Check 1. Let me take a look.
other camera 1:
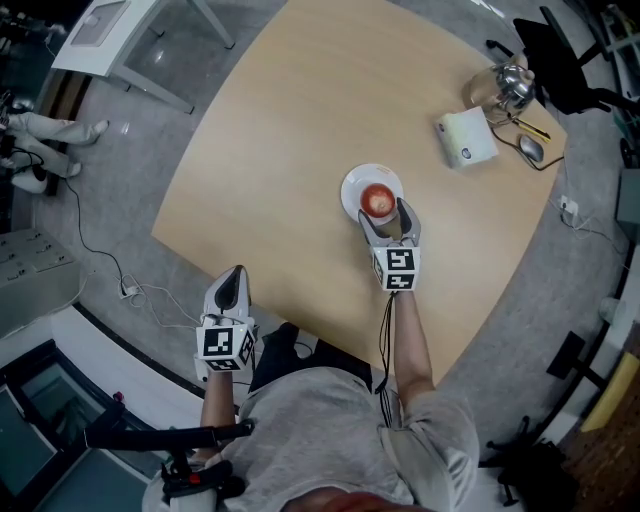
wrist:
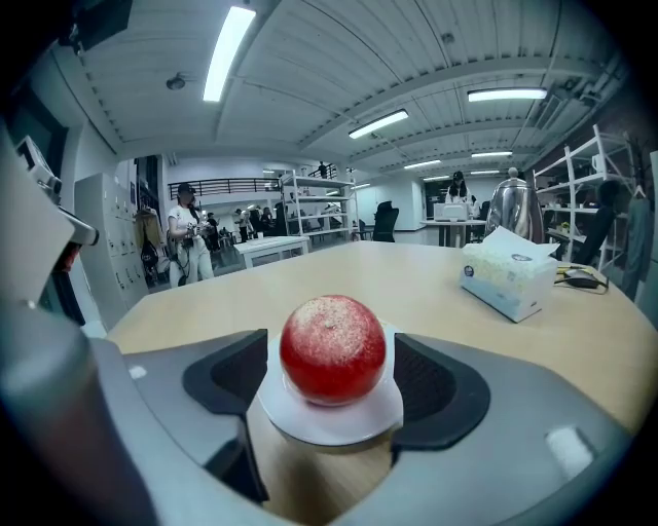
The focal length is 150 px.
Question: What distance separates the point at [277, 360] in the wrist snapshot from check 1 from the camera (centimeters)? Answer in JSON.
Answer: {"value_cm": 13.8}

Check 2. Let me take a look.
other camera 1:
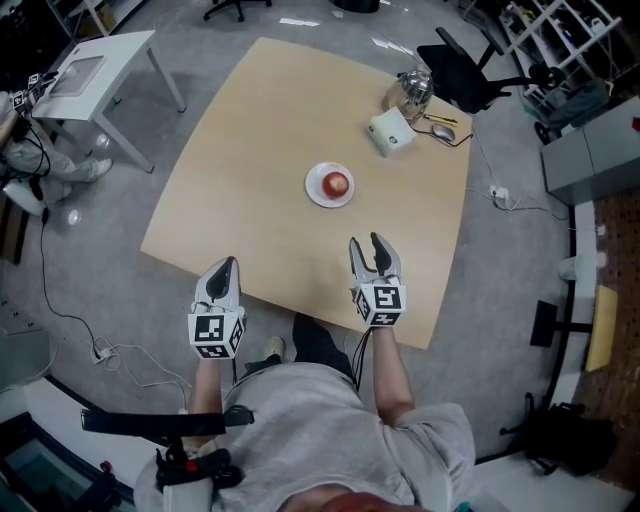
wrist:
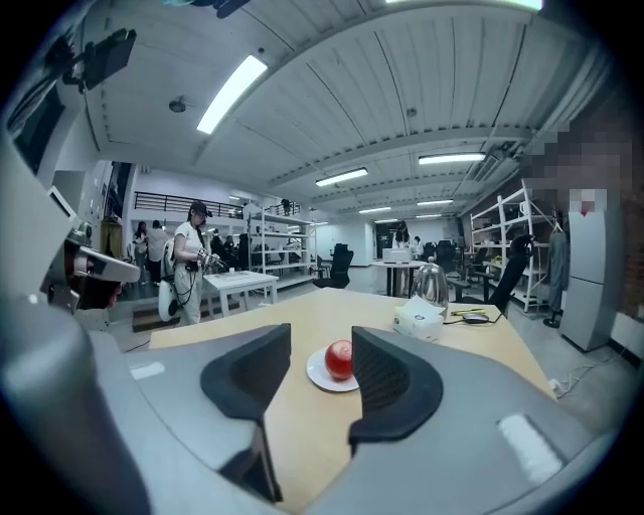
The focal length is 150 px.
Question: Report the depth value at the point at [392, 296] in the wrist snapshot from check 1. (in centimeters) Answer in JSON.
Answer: {"value_cm": 25.0}

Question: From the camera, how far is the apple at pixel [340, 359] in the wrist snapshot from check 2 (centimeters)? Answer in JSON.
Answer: {"value_cm": 24.9}

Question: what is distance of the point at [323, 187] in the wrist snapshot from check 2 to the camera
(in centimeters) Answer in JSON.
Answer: {"value_cm": 421.0}

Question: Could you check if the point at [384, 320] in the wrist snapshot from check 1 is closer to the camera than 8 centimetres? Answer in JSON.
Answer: {"value": false}

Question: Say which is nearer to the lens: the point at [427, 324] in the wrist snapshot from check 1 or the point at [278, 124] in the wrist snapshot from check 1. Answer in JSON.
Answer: {"value": "point at [427, 324] in the wrist snapshot from check 1"}

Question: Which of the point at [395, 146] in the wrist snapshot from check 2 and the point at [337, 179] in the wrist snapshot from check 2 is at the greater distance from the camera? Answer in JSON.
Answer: {"value": "point at [337, 179] in the wrist snapshot from check 2"}

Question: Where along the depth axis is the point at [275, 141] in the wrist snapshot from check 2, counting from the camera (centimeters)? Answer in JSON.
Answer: {"value_cm": 211.5}

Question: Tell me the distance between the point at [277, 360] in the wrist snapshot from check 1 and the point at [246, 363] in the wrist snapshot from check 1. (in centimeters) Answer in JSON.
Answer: {"value_cm": 8.4}

